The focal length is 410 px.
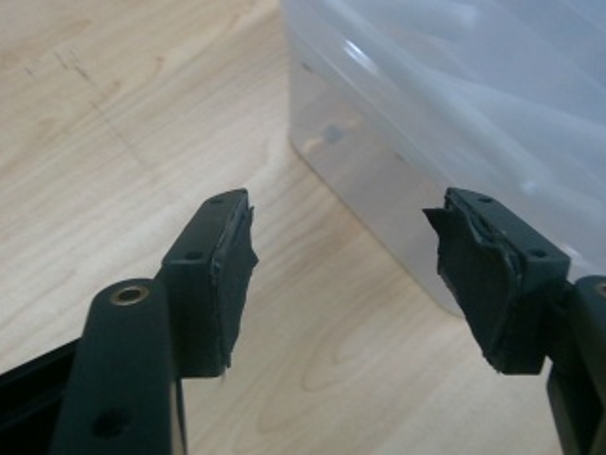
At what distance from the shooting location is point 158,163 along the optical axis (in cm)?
25.4

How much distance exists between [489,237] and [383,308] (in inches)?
5.78

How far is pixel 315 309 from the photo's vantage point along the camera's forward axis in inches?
8.94

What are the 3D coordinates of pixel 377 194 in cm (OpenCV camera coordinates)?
(4.0, -1.8, 21.8)

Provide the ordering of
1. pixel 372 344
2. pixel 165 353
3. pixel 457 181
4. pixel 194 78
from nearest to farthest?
pixel 165 353
pixel 457 181
pixel 372 344
pixel 194 78

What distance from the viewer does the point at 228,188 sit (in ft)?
0.822

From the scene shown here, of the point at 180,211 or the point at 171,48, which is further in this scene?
the point at 171,48

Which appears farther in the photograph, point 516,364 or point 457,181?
point 457,181

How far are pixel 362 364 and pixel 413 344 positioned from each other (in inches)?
1.21

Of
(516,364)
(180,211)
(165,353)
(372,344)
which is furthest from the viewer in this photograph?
(180,211)

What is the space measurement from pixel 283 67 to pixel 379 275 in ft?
0.519

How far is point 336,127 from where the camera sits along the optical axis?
20.5 centimetres

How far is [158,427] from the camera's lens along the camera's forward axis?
0.163ft

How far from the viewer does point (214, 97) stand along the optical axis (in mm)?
273

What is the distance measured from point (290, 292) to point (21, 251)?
0.151 m

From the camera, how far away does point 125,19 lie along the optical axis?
293mm

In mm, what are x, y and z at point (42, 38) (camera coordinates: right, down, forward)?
(-177, -128, 284)

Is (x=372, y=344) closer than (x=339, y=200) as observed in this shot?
Yes

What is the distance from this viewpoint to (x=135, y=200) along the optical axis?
24.6 cm

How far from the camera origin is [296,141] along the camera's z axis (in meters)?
0.253

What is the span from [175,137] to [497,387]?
0.238m

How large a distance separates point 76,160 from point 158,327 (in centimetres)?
22.6

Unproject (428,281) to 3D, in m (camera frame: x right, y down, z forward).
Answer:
(0.072, 0.031, 0.233)
